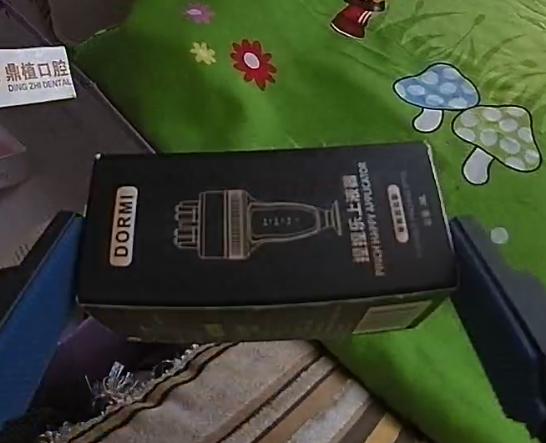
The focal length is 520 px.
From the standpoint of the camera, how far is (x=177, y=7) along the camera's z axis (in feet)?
1.02

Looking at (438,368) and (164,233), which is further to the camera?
(438,368)

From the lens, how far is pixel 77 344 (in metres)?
0.24

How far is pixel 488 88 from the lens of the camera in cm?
30.0

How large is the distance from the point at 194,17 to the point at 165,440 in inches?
9.69

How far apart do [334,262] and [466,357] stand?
14.5cm

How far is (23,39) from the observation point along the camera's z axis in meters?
0.39

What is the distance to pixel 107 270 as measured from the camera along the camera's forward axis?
106mm

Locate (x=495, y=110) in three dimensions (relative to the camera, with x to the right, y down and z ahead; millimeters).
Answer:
(137, -62, 290)

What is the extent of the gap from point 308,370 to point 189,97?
167 millimetres

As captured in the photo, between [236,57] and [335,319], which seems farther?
[236,57]

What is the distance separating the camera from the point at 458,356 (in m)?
0.22

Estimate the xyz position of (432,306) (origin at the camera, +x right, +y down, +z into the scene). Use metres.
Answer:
(0.036, 0.021, 0.113)

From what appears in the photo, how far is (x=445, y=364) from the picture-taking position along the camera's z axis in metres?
0.22

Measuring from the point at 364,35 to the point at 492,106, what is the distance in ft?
0.33

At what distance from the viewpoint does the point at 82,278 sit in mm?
106

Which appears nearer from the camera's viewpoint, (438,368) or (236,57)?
(438,368)
